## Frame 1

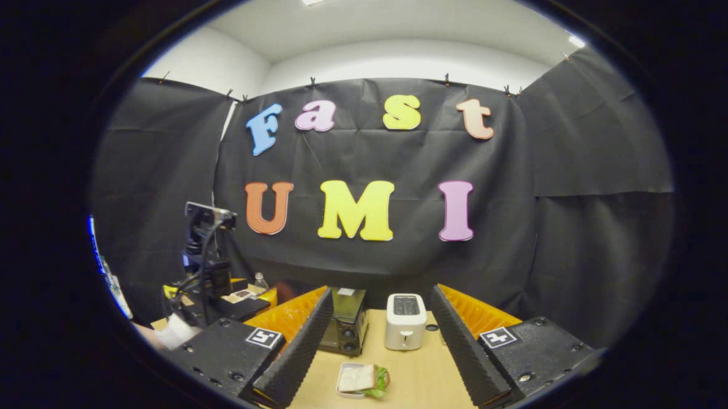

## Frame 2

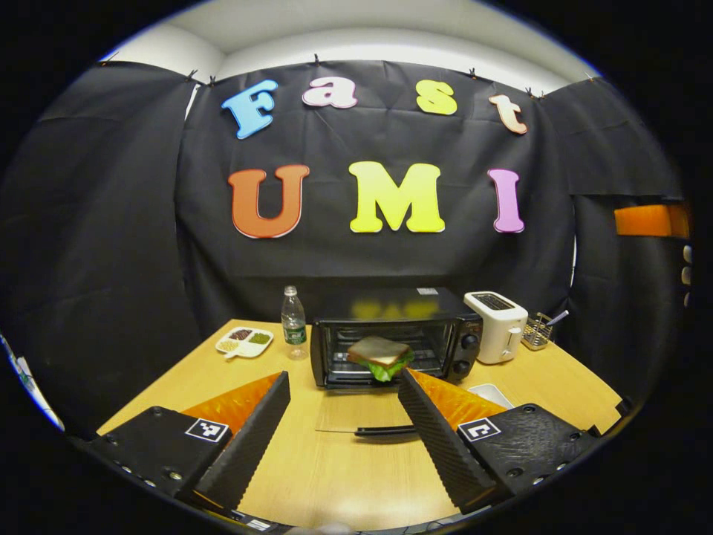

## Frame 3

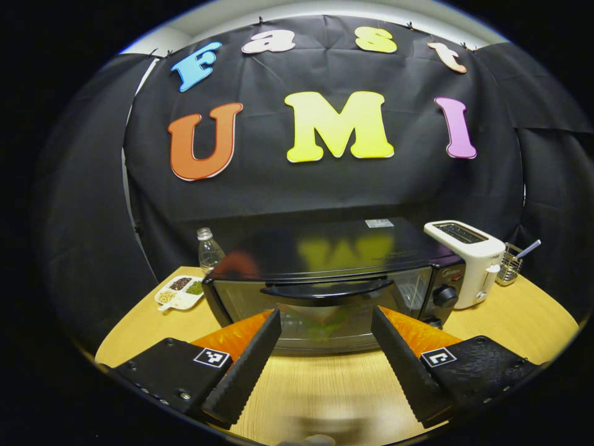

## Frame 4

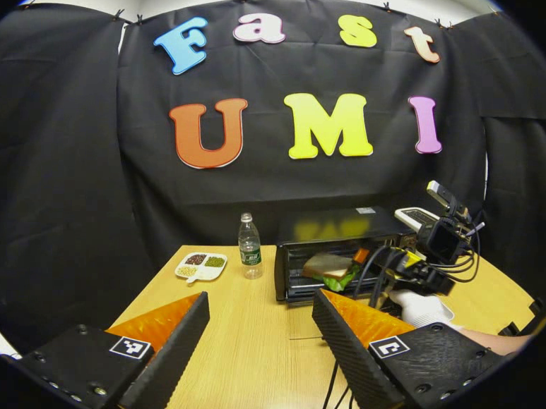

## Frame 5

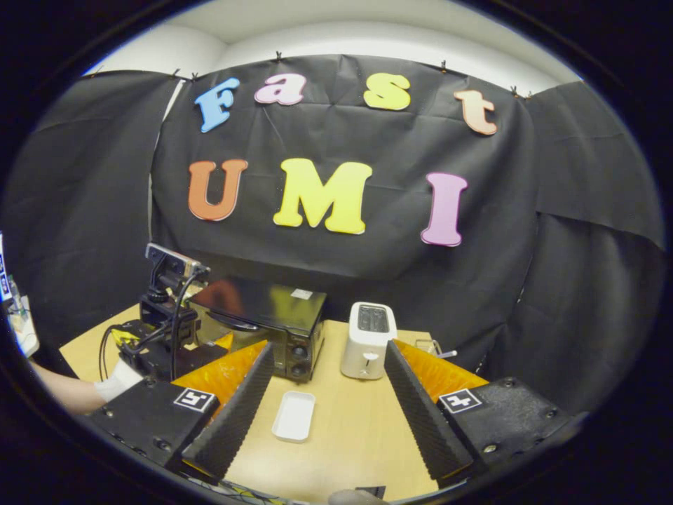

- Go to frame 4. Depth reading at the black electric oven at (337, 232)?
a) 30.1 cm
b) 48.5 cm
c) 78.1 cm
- b)
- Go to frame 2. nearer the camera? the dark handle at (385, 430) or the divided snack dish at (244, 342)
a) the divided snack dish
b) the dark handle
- b)
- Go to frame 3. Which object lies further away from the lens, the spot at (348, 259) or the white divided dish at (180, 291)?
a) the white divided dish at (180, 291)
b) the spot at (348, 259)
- a)
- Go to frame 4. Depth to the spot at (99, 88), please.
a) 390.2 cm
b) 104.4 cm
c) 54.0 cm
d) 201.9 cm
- c)
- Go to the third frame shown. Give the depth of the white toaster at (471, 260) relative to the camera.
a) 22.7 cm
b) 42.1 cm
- a)
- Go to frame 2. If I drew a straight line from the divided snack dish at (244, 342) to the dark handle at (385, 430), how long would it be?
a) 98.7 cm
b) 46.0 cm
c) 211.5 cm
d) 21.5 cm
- b)
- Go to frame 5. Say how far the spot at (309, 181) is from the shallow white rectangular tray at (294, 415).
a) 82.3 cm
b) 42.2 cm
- a)
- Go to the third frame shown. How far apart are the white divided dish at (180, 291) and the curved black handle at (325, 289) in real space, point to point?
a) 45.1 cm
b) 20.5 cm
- a)
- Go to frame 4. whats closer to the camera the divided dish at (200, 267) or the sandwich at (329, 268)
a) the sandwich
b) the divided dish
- a)
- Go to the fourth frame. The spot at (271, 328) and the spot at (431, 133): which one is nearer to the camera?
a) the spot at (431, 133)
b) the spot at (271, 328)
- b)
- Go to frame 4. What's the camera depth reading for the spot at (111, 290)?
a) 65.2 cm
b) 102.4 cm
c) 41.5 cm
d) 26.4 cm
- a)
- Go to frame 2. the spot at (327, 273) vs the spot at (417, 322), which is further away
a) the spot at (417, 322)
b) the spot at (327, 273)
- b)
